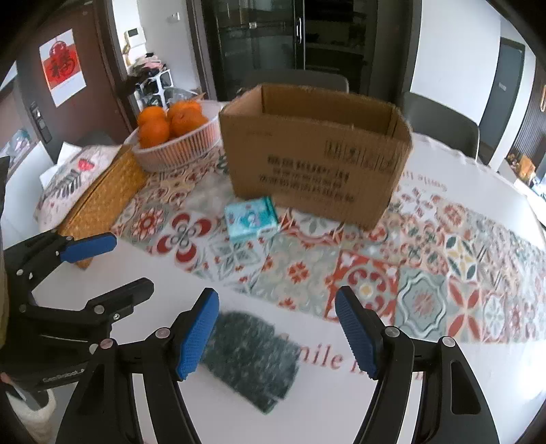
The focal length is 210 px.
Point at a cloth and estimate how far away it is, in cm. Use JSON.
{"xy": [249, 355], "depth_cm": 18.2}
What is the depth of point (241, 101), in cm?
26.3
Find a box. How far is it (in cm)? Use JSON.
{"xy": [314, 157], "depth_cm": 22.9}
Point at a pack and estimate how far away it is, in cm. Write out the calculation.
Location: (250, 218)
Edges: (226, 225), (276, 213)
Size in pixels = sqrt((276 - 226)^2 + (225 - 213)^2) = 51 px
Actual size: about 7.1 cm
Depth = focal length * actual size / size in pixels = 210 * 7.1 / 51 = 29.2 cm
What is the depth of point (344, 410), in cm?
16.6
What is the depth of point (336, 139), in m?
0.199
